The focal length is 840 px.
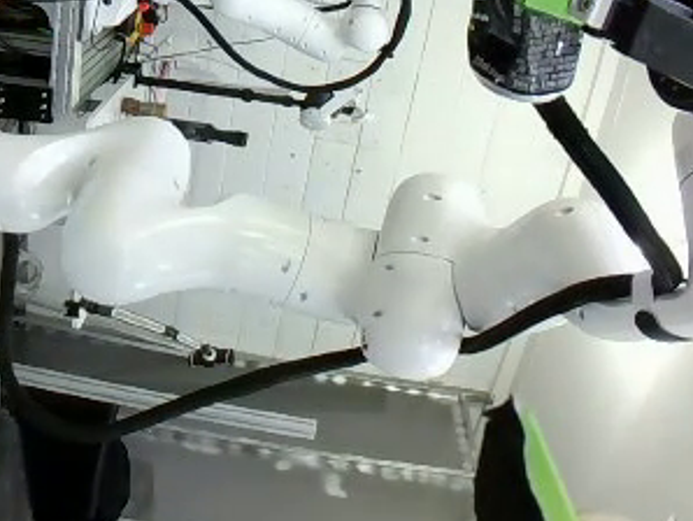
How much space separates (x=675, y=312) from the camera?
0.545 meters

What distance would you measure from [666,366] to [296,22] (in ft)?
6.028

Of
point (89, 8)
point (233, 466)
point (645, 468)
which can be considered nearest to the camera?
point (89, 8)

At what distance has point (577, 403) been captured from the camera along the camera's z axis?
354.2cm

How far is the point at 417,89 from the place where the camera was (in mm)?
3702

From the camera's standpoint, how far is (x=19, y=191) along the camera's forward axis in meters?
0.829

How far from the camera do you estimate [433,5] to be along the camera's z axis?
11.645 feet

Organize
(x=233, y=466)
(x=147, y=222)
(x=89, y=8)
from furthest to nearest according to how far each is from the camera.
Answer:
(x=233, y=466) > (x=89, y=8) > (x=147, y=222)

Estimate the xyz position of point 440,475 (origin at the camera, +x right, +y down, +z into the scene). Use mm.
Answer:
(466, 1017, 3917)

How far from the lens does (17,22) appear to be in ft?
6.729

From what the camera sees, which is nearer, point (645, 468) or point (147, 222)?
point (147, 222)

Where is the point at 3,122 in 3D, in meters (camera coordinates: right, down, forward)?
(-0.902, -0.366, 2.078)

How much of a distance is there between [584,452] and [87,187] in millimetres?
3013

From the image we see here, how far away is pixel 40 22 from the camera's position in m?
2.015

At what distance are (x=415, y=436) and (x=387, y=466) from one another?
308 millimetres

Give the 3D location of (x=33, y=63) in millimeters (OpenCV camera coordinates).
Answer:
(-788, -501, 1998)

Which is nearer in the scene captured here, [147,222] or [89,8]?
[147,222]

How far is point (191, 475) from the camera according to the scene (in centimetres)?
348.3

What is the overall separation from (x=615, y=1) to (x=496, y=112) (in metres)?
3.501

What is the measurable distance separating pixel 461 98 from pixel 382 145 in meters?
0.417

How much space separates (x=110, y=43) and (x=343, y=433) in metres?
2.403

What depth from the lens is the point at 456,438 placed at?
13.743ft
